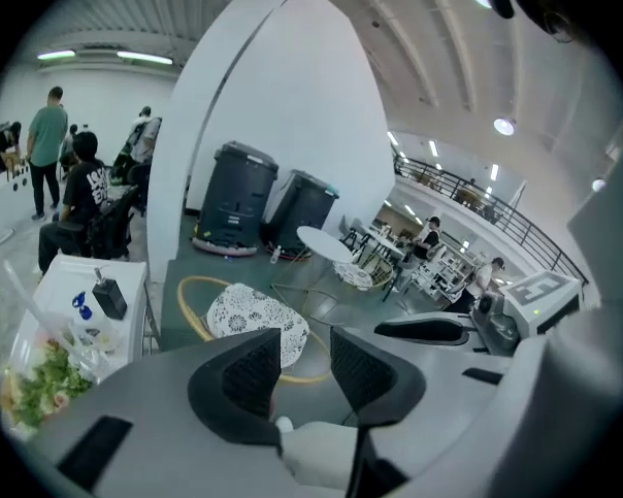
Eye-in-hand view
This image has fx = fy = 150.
Pixel (365, 117) has a depth from the camera of 6.7 ft.
From the viewpoint of this photo, pixel (355, 237) is 7.9 ft away.
The camera depth at the cushion at (251, 314) is 2.0 ft.
The depth of pixel (227, 272) is 4.3 ft.
Between pixel (395, 280) and pixel (308, 345), the one that lies farther from the camera is pixel (395, 280).
Pixel (206, 134) lies at roughly 4.3 ft from the camera.
The z-distance from the camera to pixel (386, 220) is 19.4 ft.
